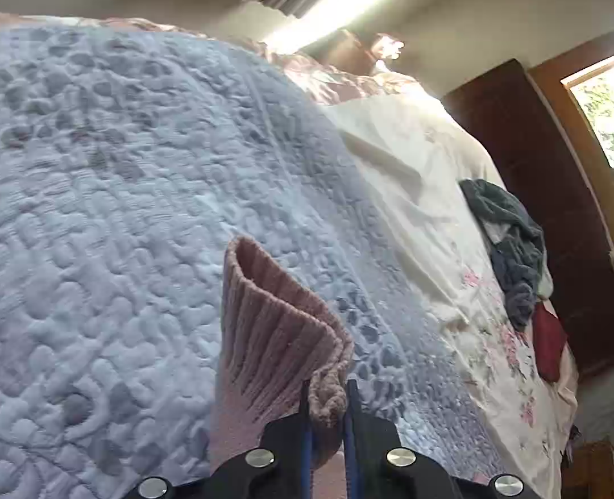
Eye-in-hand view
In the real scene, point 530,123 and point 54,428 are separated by 190.3 centimetres, point to point.
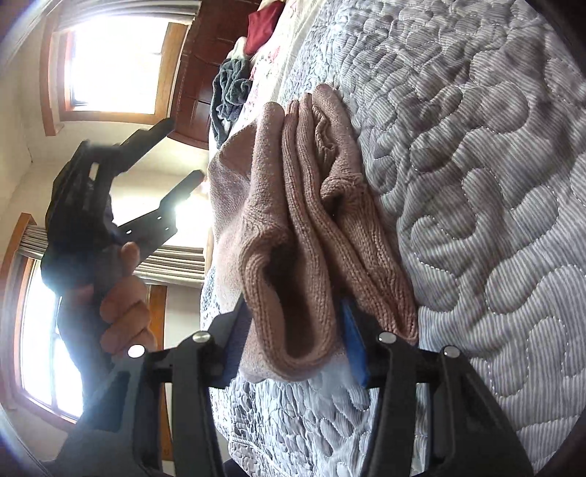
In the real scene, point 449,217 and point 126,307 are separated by 20.6 centimetres, point to point.
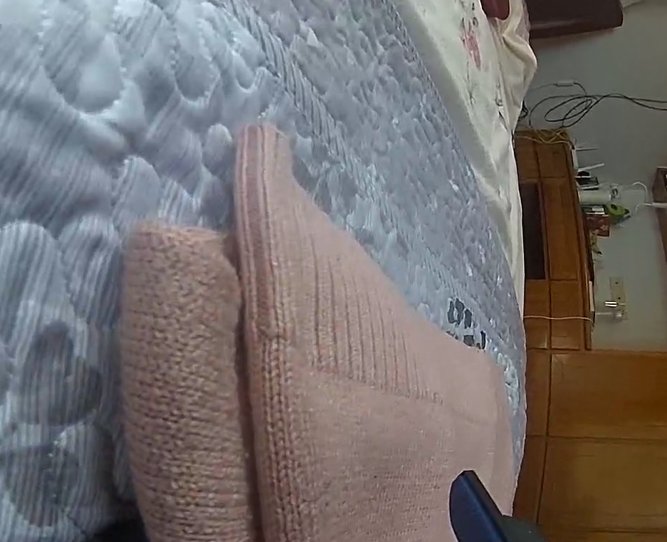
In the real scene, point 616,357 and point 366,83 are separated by 179.5 centimetres, point to point.
